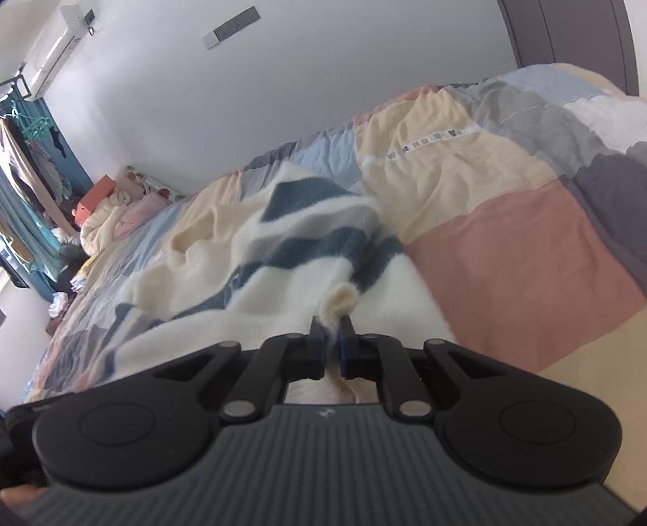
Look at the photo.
For this image, determine the depth of the point at (373,104). Answer in centimeters. A rough figure will do. -> approx. 158 centimeters
Which is more close to camera, the point at (99,155) or the point at (362,138)? -> the point at (362,138)
Please give distance of the point at (487,257) from the point at (456,281). Answer in centimeters. A rough figure will do. -> approx. 4 centimeters
Could you tell me how far apart the point at (419,399) and the point at (99,155) really are, in centimeters? A rough figure will do. -> approx. 260 centimeters
What is the depth value of the point at (487,257), in centimeters? A rough figure will do. -> approx. 23 centimeters
